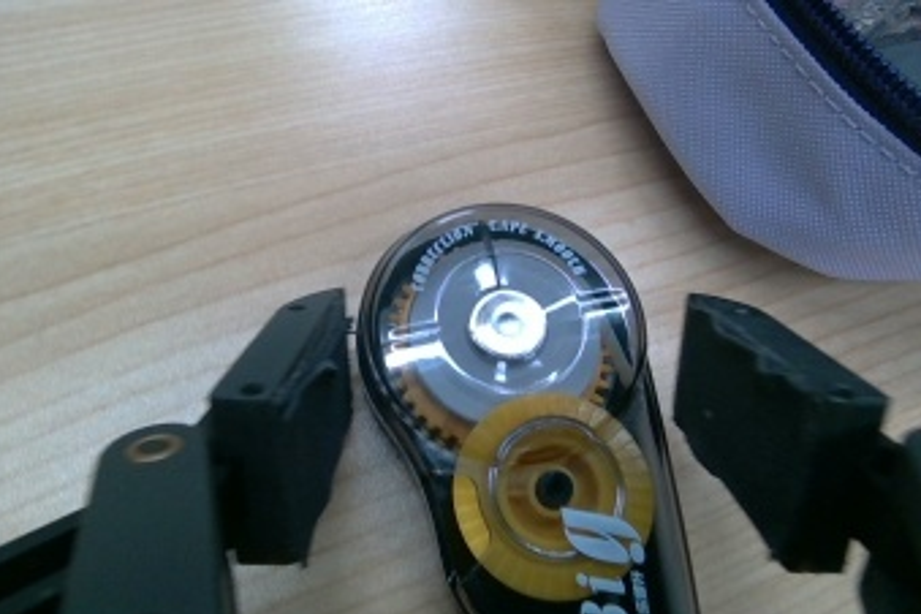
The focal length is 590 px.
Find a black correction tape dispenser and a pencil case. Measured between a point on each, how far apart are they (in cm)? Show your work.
Black correction tape dispenser: at (501, 319), depth ≈ 8.8 cm
Pencil case: at (846, 137), depth ≈ 9.1 cm
Offset in the image plane ≈ 6.1 cm
Depth offset = 9.1 - 8.8 = 0.3 cm
Straight-line distance = √(offset in the image plane² + depth offset²) = √(6.1² + 0.3²) = 6.1 cm
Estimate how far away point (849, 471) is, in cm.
6.4
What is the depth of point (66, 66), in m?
0.14
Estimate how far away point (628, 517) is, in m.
0.08
